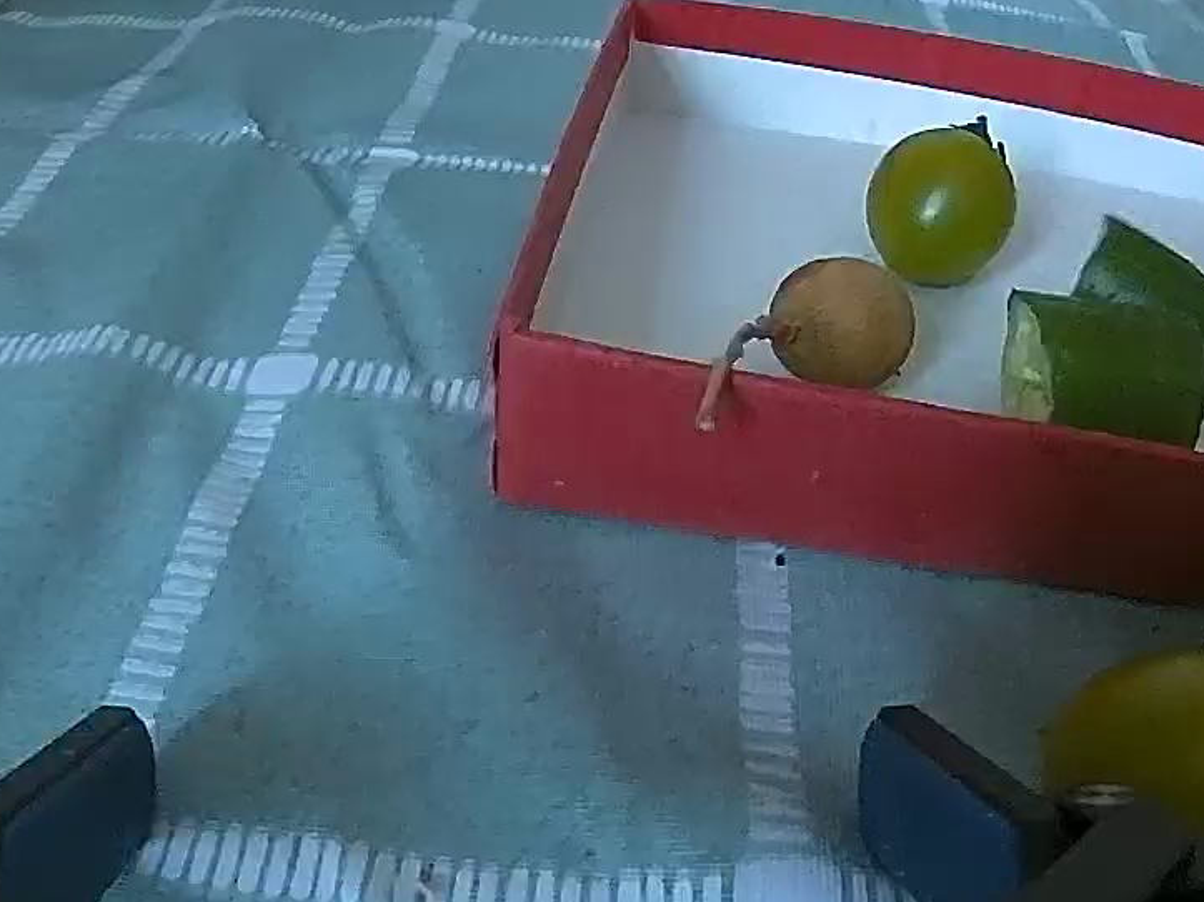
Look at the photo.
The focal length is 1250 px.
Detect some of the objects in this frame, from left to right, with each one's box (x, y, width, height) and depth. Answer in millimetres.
brown round fruit: [766, 256, 150, 133], 222 mm
green round fruit: [866, 120, 151, 166], 254 mm

